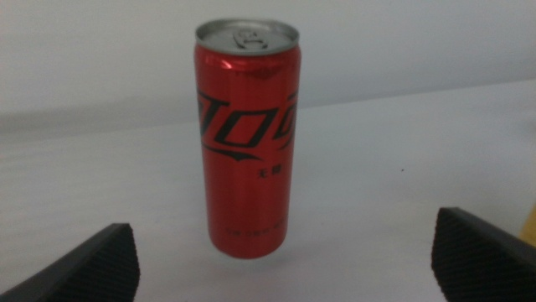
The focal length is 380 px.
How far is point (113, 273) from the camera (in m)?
0.103
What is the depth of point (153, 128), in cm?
42.5
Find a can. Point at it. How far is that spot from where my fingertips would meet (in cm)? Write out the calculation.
Where the fingertips would meet: pixel (283, 244), depth: about 11.9 cm
Can: pixel (247, 137), depth: about 20.0 cm
Ahead = object depth - fingertip depth = 20.0 - 11.9 = 8.1 cm
Right of the fingertips: about -1.7 cm
Down from the fingertips: about -3.7 cm
Distance = sqrt(ahead^2 + right^2 + down^2) = sqrt(8.1^2 + (-1.7)^2 + (-3.7)^2) = 9.1 cm
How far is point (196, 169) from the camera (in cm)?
36.2
